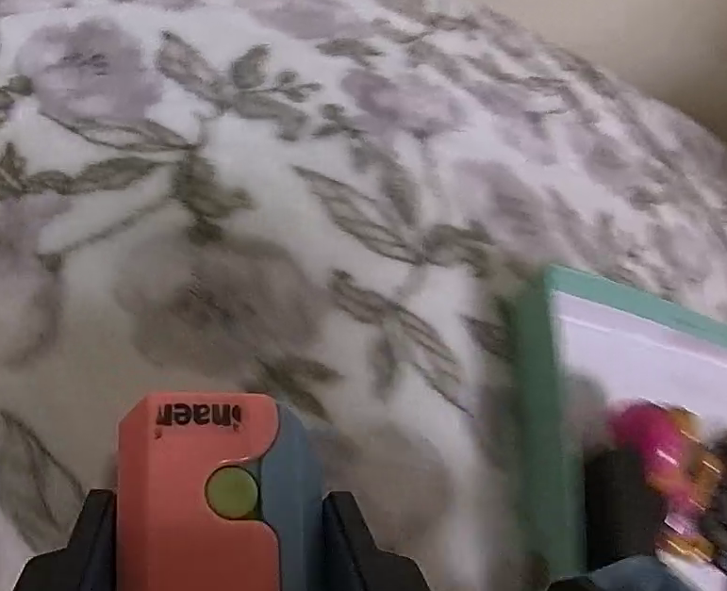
Prompt: At what distance from the camera does the spot at (85, 64) appear?
A) 0.48 m
B) 0.23 m
C) 0.11 m
D) 0.05 m
Response: B)

Prompt: Estimate how far the spot at (519, 459) lies from the spot at (85, 64) in the physical scene.
A) 0.42 m
B) 0.15 m
C) 0.25 m
Response: C)

Prompt: How far away does the spot at (135, 55) sit from the point where this was shot?
A) 0.24 m
B) 0.13 m
Response: A)

Prompt: How much extra distance from the camera does the spot at (520, 87) have compared with the spot at (24, 49)?
A) 0.08 m
B) 0.14 m
Response: B)

Prompt: Depth ordering question: the spot at (519, 459) in front of the spot at (693, 183) relative to the camera?
A) No
B) Yes
Response: B)

Prompt: How far into the scene is the spot at (138, 16), counting from the camera?
A) 0.17 m
B) 0.25 m
Response: B)

